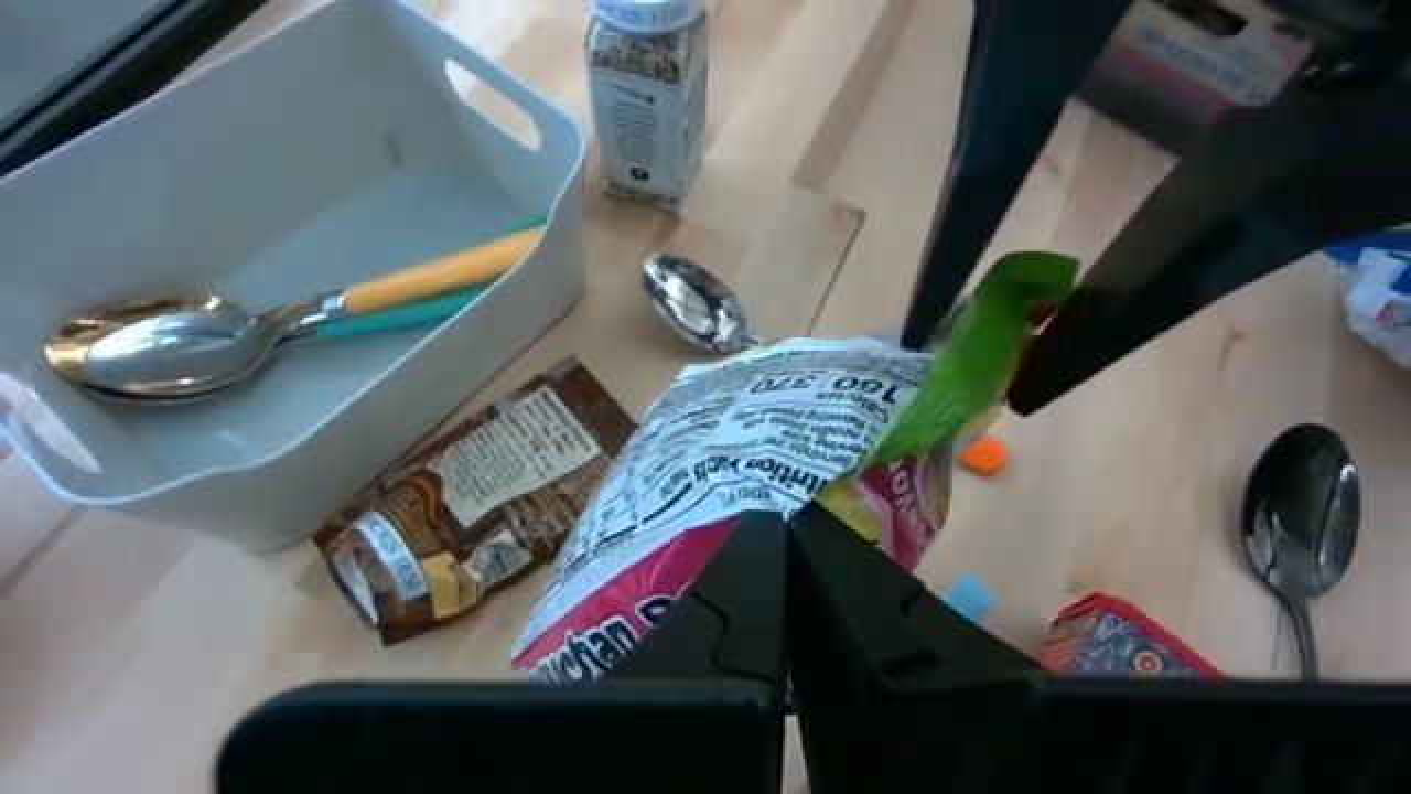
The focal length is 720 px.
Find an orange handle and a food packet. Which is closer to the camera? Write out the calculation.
Orange handle: at (481, 263), depth ≈ 29.0 cm
Food packet: at (464, 517), depth ≈ 25.9 cm
Comparison: 25.9 < 29.0
Closer to the camera: food packet
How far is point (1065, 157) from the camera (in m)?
0.38
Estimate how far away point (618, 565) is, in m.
0.11
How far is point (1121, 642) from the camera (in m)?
0.22
